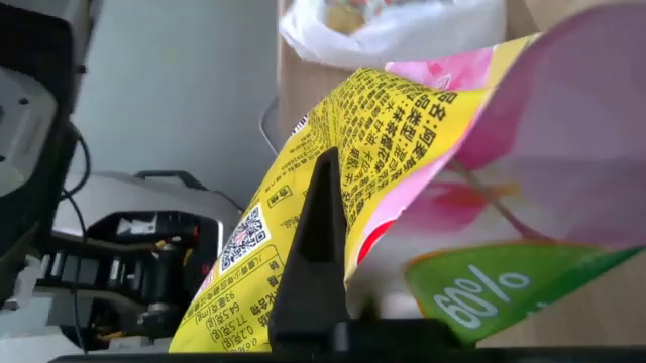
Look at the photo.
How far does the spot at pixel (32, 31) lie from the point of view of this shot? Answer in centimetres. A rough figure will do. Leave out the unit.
33
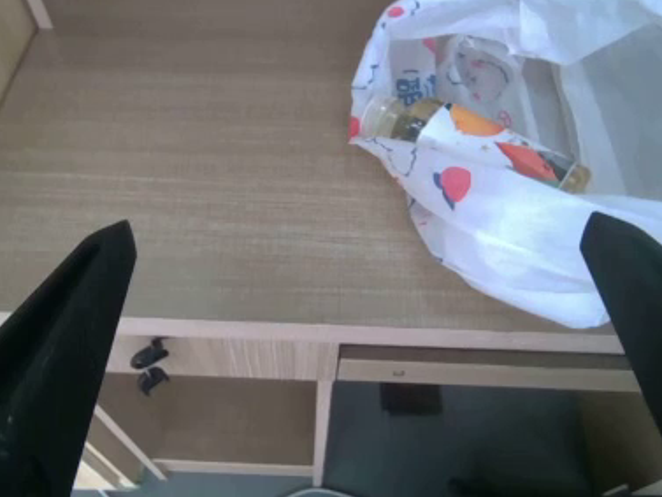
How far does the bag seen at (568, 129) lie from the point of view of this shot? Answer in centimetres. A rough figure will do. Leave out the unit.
52
